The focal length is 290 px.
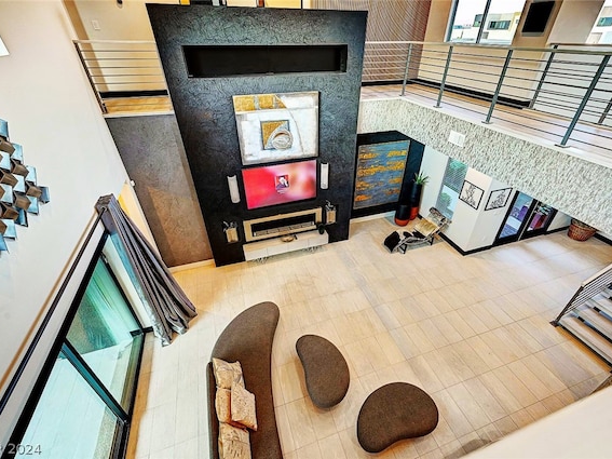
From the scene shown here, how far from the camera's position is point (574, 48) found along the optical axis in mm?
4099

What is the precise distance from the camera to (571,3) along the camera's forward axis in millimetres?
3863

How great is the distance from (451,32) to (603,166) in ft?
16.0

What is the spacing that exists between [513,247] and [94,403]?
25.4 ft

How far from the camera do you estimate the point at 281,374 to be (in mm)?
4115

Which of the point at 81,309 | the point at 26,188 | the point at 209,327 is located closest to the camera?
the point at 26,188

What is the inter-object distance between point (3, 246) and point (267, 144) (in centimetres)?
357

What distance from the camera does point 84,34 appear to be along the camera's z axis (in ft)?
15.3

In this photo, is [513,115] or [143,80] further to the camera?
[143,80]

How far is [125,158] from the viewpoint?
4.54 metres

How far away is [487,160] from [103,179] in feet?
15.7

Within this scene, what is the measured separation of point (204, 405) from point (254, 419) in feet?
3.30

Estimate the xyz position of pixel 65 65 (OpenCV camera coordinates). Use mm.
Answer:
(-2552, -1747, 3198)

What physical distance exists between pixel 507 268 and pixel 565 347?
1.78 m

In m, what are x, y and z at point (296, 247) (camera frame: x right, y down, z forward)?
(-0.18, 0.38, 5.99)

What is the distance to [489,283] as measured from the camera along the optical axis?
212 inches

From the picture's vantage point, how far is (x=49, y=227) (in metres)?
2.33

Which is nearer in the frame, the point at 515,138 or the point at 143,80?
the point at 515,138

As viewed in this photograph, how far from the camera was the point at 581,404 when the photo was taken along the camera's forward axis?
514 mm

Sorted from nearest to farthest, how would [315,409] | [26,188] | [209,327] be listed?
[26,188] < [315,409] < [209,327]

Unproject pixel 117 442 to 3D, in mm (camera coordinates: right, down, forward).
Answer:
(-2123, 2405, 3363)

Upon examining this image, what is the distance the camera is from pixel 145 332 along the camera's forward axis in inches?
185

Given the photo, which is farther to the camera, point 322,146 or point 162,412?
point 322,146
